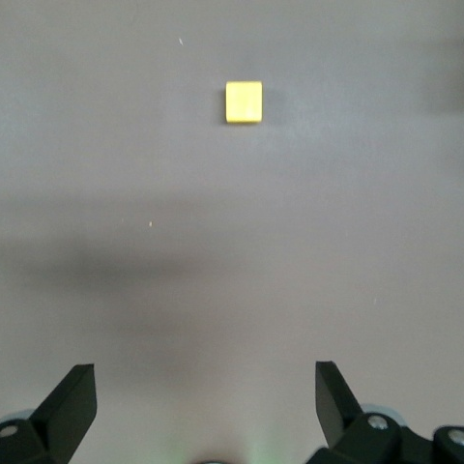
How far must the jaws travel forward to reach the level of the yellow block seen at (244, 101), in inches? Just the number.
14.7
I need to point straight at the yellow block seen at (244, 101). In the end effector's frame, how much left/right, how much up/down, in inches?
1.3 to the right, 7.8 up
